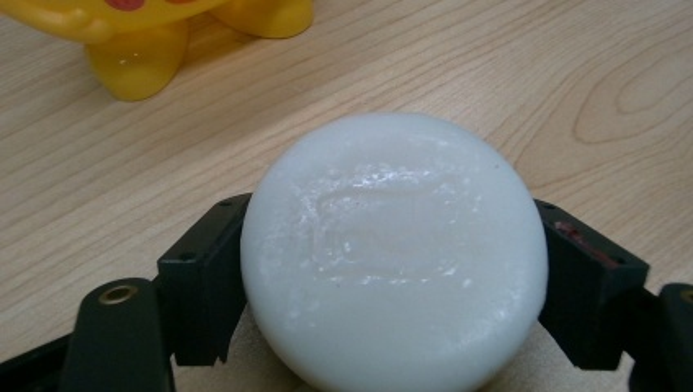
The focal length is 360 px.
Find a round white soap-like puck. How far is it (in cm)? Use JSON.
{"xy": [393, 244], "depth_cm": 6.4}
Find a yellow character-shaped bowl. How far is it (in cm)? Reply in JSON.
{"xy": [128, 23], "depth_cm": 10.3}
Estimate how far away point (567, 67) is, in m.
0.134
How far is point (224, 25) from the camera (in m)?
0.148
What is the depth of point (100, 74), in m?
0.125
